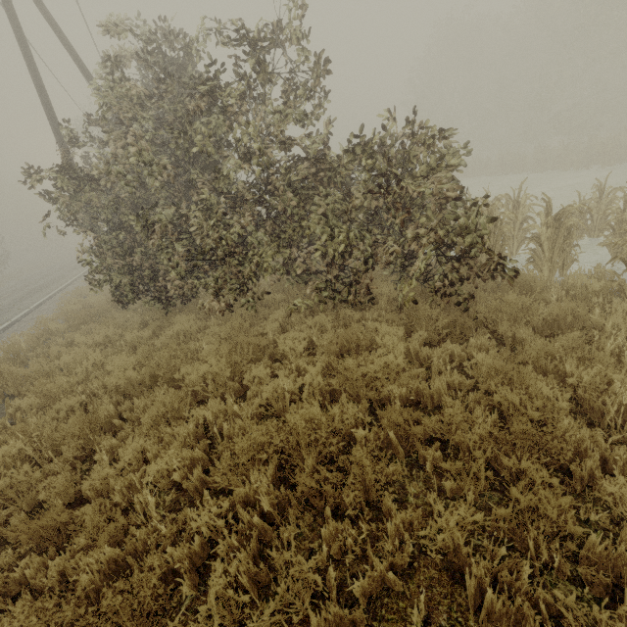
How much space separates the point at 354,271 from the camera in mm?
6270

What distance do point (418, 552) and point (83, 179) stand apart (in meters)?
9.25

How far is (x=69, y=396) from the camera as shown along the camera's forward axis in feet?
17.6

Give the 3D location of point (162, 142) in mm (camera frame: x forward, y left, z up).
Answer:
(6754, 3261, 3683)

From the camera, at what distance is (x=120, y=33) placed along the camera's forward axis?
631 cm

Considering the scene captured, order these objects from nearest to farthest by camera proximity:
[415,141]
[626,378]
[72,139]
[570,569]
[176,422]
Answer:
[570,569]
[626,378]
[176,422]
[415,141]
[72,139]

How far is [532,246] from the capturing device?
32.0 ft

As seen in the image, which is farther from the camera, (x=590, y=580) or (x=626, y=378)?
(x=626, y=378)

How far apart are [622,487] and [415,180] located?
4628 millimetres

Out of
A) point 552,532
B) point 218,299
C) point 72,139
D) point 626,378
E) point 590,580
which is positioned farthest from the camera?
point 72,139

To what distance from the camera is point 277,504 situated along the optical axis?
3127 millimetres

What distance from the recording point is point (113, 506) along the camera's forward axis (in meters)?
3.20

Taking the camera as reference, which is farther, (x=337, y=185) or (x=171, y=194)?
(x=171, y=194)

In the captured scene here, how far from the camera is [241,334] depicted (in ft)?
20.0

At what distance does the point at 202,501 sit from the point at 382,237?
18.5 feet

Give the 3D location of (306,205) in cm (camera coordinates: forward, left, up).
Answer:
(674, 16, 233)

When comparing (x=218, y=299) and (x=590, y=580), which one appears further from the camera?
(x=218, y=299)

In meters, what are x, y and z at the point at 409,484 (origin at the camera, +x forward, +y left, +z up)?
(3.12, -0.95, -1.70)

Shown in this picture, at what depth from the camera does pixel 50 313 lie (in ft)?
44.0

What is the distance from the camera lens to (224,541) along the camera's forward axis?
2.73 meters

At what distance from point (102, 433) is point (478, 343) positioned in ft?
18.8

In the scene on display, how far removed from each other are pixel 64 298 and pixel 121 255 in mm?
11037
